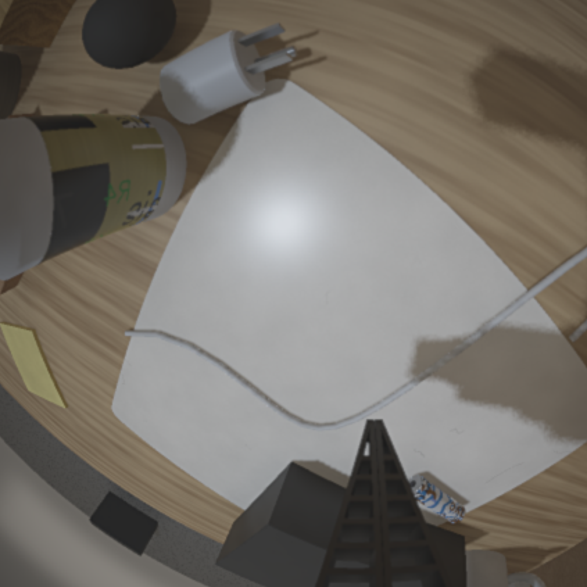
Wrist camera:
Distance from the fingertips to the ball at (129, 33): 17.8 centimetres.
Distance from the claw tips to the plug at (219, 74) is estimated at 13.5 centimetres.
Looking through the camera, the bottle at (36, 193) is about 5.8 centimetres away.
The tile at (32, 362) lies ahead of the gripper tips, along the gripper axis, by 7.7 centimetres.
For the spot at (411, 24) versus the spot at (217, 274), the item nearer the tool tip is the spot at (217, 274).
